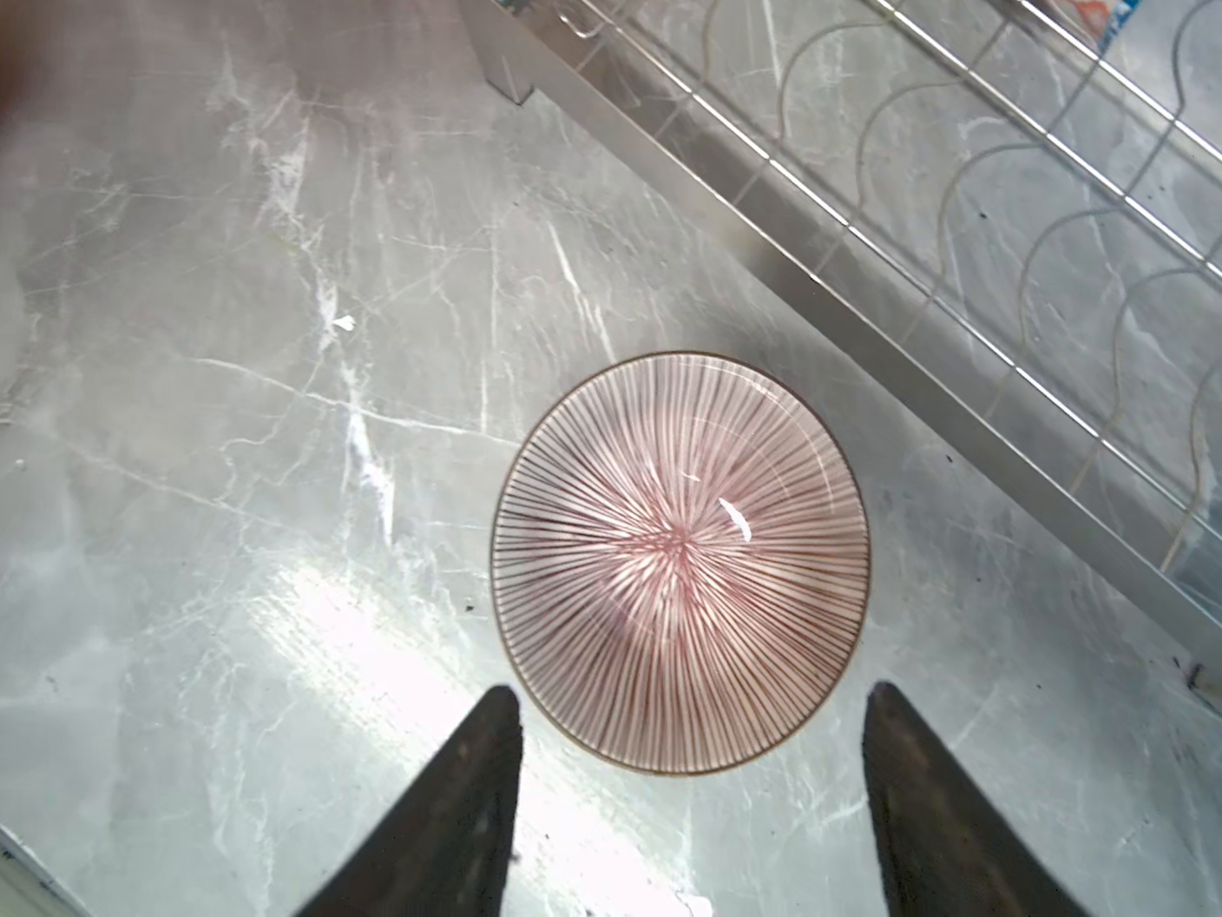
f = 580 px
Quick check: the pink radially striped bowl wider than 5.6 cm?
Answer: Yes.
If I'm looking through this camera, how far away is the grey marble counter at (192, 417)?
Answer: Close to 22.9 cm.
